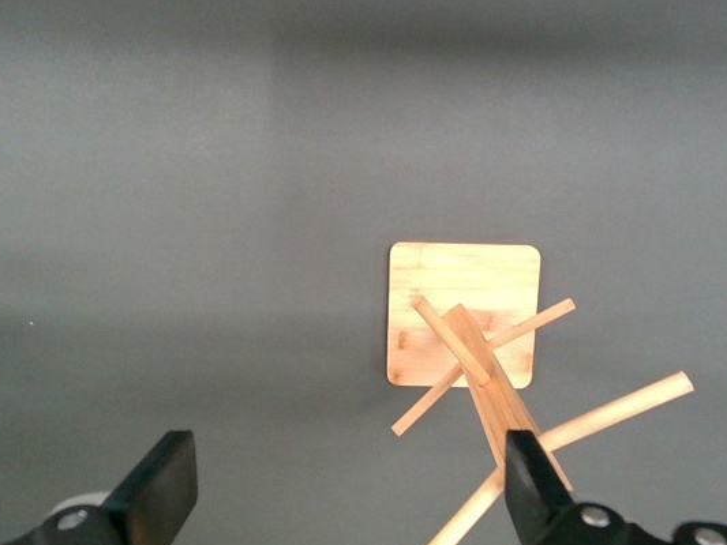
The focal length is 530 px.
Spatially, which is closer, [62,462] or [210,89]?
[210,89]

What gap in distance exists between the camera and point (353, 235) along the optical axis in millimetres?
582

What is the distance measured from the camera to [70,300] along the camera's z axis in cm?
60.7

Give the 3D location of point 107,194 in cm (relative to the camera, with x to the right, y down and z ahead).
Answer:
(-28.3, -8.7, 58.5)

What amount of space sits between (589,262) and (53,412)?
643 millimetres

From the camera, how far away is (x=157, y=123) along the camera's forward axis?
22.46 inches

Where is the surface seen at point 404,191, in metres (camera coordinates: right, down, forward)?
(0.045, -0.088, 0.572)

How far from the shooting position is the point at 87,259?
1.963 feet

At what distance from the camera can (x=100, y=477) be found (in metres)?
0.641

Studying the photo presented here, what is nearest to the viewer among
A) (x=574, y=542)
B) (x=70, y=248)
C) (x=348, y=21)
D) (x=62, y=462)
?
(x=574, y=542)

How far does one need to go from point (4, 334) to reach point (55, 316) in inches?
2.57

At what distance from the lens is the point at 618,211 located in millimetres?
566

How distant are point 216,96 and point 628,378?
0.556m

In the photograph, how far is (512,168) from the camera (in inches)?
22.18

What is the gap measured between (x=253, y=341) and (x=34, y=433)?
0.290 meters

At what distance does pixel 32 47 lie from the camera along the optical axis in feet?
1.846

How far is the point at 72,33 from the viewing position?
559 mm

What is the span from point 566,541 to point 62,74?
64.8 cm

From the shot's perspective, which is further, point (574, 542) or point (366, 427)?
point (366, 427)

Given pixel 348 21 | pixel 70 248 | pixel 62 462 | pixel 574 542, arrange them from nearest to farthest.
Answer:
pixel 574 542
pixel 348 21
pixel 70 248
pixel 62 462

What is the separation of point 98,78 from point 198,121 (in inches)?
4.57

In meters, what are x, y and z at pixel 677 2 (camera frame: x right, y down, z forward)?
(0.325, -0.280, 0.529)

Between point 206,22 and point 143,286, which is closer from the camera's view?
point 206,22
